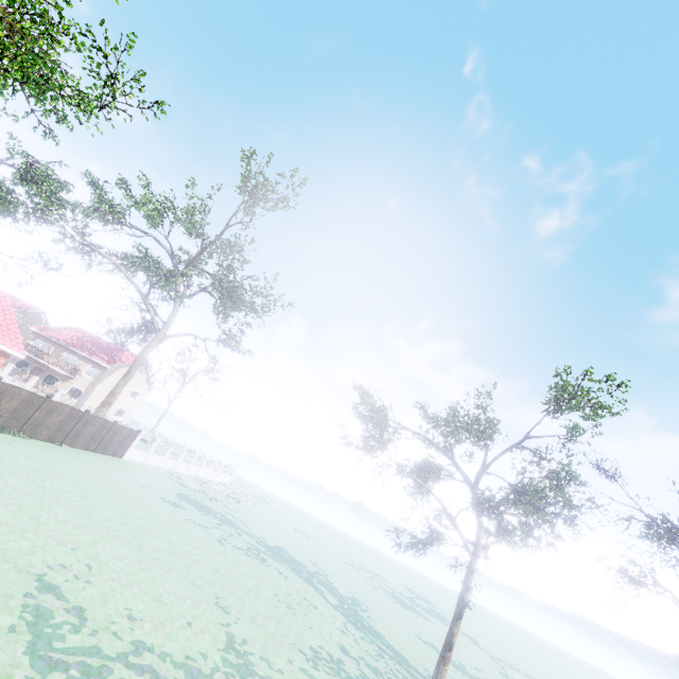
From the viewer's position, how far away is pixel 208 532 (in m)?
19.9

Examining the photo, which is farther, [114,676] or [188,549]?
[188,549]

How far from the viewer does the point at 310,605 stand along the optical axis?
16.5 m

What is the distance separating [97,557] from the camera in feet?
34.9

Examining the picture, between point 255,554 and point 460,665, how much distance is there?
555 inches

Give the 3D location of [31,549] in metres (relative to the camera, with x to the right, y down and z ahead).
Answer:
(-8.45, 5.74, 9.30)

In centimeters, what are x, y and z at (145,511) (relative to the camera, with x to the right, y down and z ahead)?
(-1006, 896, 1764)

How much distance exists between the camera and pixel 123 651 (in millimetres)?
7336

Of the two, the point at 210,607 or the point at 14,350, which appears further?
the point at 14,350

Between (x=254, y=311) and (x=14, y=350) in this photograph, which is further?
(x=254, y=311)

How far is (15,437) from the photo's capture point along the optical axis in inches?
739

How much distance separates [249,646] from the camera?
10094mm

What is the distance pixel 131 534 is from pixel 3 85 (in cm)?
2234

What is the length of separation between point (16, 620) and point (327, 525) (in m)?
74.9

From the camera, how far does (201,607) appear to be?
10.9 m

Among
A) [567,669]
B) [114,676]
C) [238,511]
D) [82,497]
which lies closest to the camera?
[114,676]

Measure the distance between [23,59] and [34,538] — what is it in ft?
69.8

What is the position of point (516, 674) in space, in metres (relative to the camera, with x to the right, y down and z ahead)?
(13.38, 25.36, 25.72)

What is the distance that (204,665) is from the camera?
8.23 metres

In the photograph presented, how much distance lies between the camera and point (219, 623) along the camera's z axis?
413 inches

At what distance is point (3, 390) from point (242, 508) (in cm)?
2562

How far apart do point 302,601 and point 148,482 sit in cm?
1507

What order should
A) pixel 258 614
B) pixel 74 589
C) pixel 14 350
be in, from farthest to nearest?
1. pixel 14 350
2. pixel 258 614
3. pixel 74 589
